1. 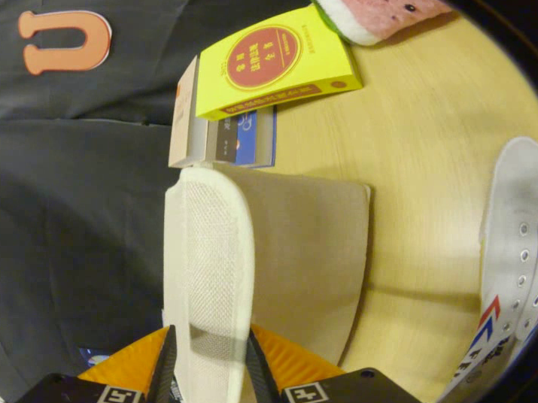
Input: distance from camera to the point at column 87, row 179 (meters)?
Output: 0.738 meters
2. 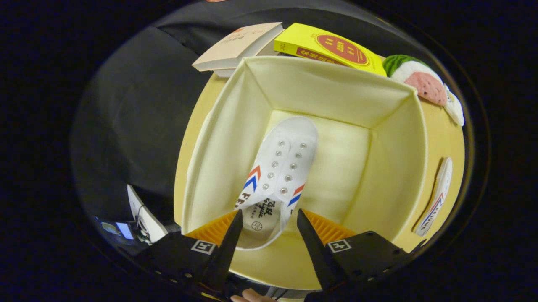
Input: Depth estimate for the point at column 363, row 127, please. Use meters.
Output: 0.212 meters
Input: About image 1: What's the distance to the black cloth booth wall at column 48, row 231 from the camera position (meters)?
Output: 0.648 meters
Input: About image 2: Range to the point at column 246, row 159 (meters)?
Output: 0.198 meters
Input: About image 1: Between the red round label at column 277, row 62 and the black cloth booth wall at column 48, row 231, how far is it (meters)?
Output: 1.003 meters
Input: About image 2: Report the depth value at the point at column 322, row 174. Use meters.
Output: 0.216 meters
